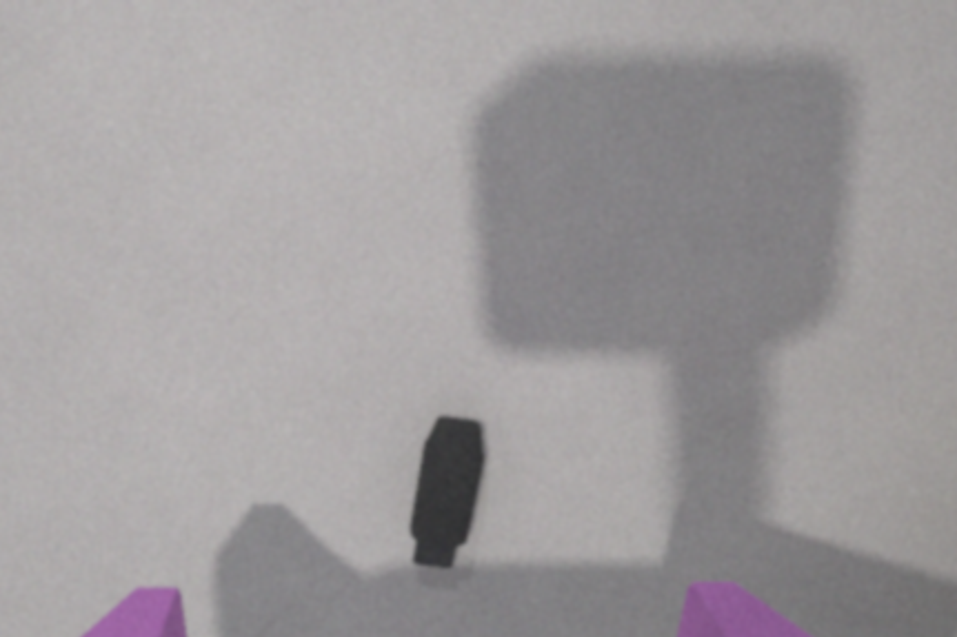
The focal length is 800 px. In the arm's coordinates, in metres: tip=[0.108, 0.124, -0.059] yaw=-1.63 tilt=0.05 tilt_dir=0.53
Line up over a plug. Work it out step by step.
Plug: pixel (447, 491)
Going straight down, the gripper lands at: (424, 505)
Error right in the picture ≈ 0.004 m
Error up in the picture ≈ 0.003 m
Picture right, in the arm's axes = (cos(yaw), sin(yaw)) = (cos(-1.63), sin(-1.63)) = (-0.059, -0.998)
Picture up, in the arm's axes = (-sin(yaw), cos(yaw)) = (0.998, -0.059)
Move = error right * picture right + error up * picture up = 0.004 * (-0.059, -0.998) + 0.003 * (0.998, -0.059) = (0.003, -0.004) m
New position = tip + move = (0.108, 0.124) + (0.003, -0.004) = (0.111, 0.120) m
Distance to move = sqrt(0.003^2 + (-0.004)^2) = 0.005 m
Lined up to begin with (within 0.02 m)? 0.005 < 0.02, so yes
